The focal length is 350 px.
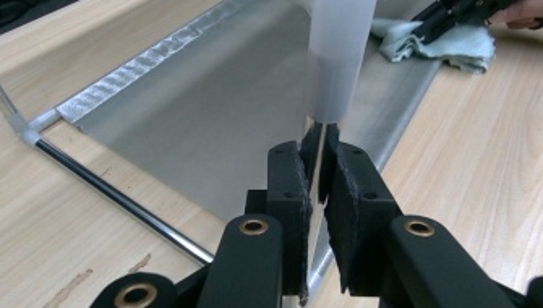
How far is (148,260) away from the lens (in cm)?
23.6

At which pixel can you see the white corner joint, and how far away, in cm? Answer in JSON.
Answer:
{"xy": [337, 51], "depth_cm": 7.4}

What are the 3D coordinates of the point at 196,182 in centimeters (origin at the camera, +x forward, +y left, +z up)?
(27.5, 5.7, -2.2)

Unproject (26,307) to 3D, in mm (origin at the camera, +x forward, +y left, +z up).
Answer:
(218, 148, -93)

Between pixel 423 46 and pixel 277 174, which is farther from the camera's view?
pixel 423 46

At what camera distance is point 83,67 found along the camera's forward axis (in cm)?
36.9

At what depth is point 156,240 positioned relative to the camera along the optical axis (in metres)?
0.24

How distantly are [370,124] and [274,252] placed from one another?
0.27 m

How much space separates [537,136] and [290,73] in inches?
9.18

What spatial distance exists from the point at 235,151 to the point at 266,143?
2.7 centimetres

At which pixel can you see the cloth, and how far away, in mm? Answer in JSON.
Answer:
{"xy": [459, 41], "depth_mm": 358}

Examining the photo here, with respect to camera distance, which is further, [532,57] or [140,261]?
[532,57]

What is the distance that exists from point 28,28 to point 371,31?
39.9cm

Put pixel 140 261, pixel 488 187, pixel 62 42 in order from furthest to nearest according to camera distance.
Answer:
pixel 62 42 → pixel 488 187 → pixel 140 261

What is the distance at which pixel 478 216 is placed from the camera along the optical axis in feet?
0.83

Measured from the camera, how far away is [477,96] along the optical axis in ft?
1.10

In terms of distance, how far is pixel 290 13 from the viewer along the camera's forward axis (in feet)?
1.42

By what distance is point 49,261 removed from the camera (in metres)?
0.24

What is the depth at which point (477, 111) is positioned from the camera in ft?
1.06
